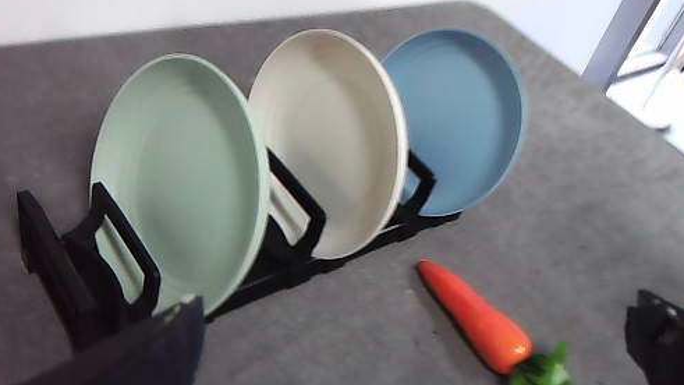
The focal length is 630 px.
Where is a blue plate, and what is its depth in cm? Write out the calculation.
Position in the image: (457, 84)
Edge pixels: (441, 29), (483, 199)
Size in the image = √((483 - 441)² + (199 - 29)²) = 175 px
True size ≈ 19.2 cm
Distance from the camera = focal length · true size / size in the image = 630 · 19.2 / 175 = 69.1 cm
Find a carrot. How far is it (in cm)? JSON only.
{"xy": [498, 338], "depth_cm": 55.4}
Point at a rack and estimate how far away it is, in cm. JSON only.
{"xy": [82, 289], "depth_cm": 43.7}
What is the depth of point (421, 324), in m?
0.585
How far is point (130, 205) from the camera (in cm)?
52.0
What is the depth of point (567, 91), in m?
1.044
